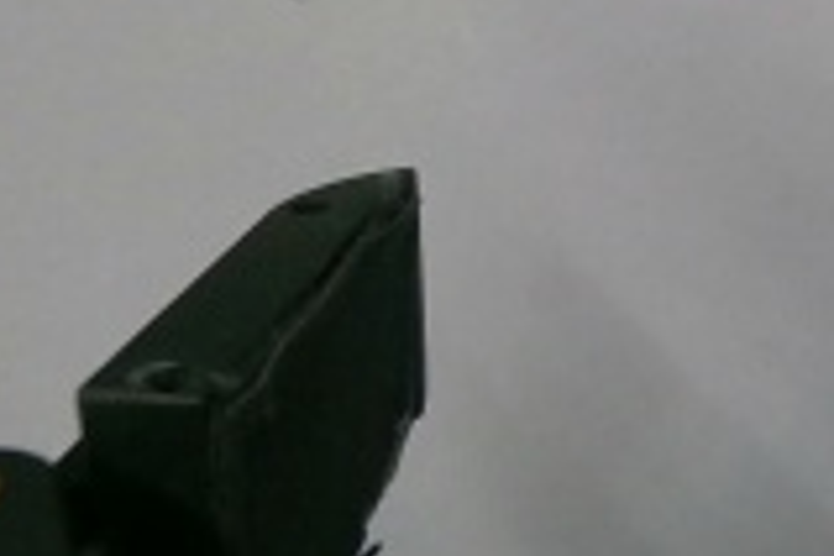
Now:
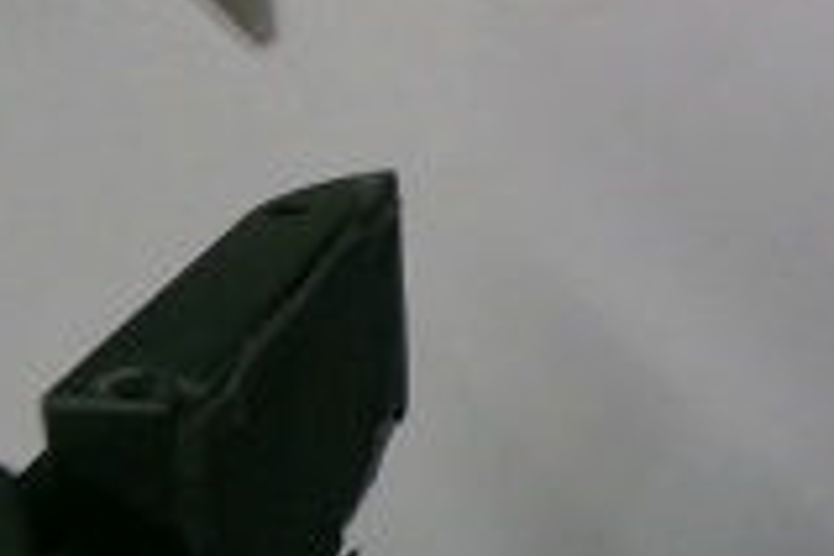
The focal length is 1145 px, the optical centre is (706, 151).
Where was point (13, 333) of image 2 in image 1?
[54, 282]
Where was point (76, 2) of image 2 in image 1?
out of view
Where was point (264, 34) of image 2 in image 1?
out of view
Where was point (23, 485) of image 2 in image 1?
on the gripper
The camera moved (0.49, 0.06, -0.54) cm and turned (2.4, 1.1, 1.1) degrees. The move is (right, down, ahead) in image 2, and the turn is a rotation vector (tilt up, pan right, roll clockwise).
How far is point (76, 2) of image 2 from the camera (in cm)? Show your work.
Match in image 1: out of view, so can't triangulate
Depth by eye ≈ 19.7 cm
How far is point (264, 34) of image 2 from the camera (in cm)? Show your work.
Match in image 1: out of view, so can't triangulate
Depth by eye ≈ 18.8 cm
